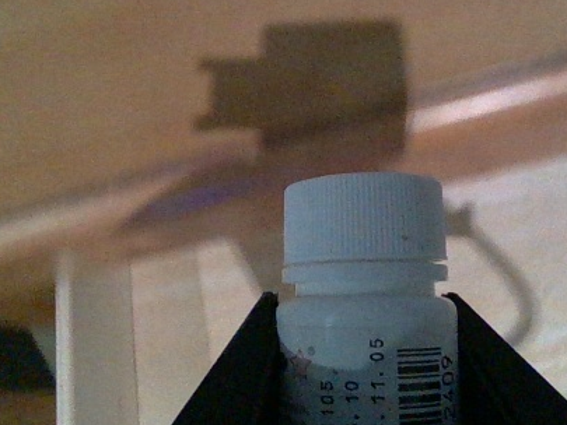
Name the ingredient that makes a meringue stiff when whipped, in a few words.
Egg whites

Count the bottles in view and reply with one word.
One

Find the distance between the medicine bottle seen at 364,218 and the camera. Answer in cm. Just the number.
8.3

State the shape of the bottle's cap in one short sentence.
The cap is a short cylinder with a flat top.

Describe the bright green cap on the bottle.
The cap on the bottle is white, not bright green.

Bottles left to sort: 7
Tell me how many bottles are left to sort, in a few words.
7 bottles

